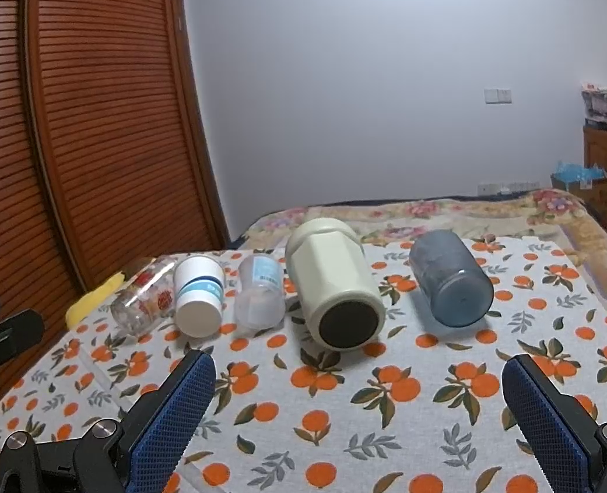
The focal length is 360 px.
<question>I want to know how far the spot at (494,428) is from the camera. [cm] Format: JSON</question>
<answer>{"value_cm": 20.2}</answer>
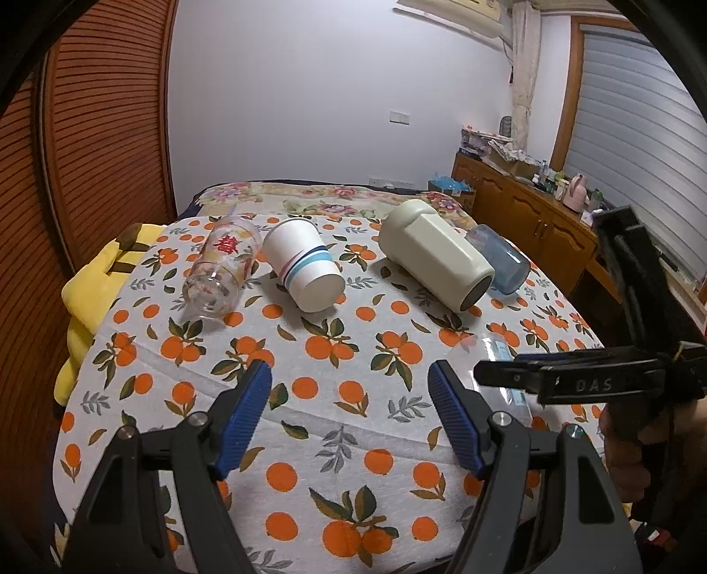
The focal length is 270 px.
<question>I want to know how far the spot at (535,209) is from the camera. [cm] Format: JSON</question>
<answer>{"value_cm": 134.7}</answer>
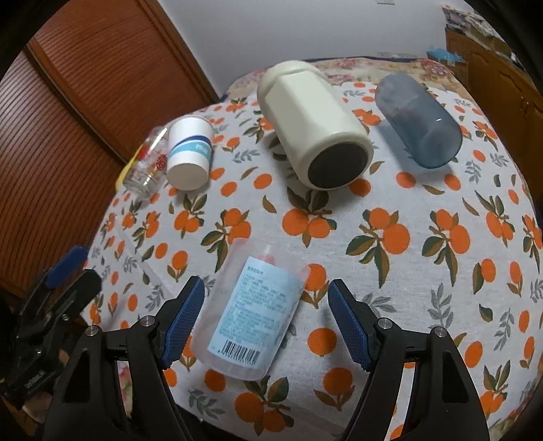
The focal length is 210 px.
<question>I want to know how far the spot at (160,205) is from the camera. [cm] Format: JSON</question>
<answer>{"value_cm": 26.9}</answer>
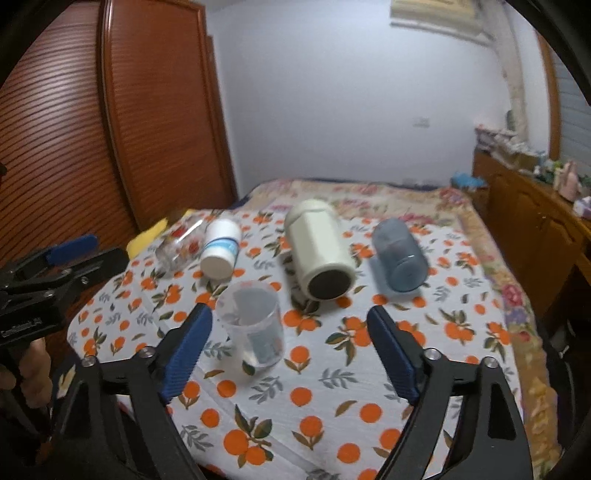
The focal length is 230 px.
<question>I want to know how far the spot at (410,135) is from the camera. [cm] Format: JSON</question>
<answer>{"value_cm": 172.6}</answer>
